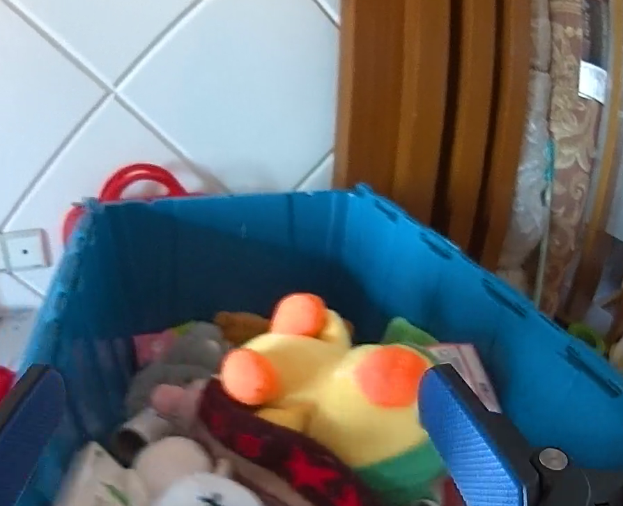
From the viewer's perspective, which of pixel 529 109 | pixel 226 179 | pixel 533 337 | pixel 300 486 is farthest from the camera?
pixel 529 109

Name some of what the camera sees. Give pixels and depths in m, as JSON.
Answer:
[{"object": "yellow duck plush", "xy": [320, 386], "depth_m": 0.265}, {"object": "crate wall", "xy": [221, 246], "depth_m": 0.602}]

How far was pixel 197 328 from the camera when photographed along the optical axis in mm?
538

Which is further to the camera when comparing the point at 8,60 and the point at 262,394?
the point at 8,60

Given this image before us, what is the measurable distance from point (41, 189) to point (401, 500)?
0.775 metres

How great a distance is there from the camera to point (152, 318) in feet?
1.978

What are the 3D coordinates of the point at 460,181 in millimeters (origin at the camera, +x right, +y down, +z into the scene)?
(334, -154, 909)

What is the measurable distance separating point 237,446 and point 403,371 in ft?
0.350

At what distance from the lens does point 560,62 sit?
0.926 m

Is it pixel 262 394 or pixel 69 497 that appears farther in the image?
pixel 262 394

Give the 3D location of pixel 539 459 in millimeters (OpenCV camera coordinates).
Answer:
(48, 42, 72)

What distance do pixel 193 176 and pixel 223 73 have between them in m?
0.211

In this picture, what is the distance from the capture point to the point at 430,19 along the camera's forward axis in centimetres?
71.7

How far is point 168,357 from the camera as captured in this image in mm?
494

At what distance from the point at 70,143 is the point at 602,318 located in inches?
64.93

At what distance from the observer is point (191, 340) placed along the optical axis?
19.98 inches

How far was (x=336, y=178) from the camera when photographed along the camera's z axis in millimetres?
860

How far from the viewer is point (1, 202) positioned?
2.162 feet
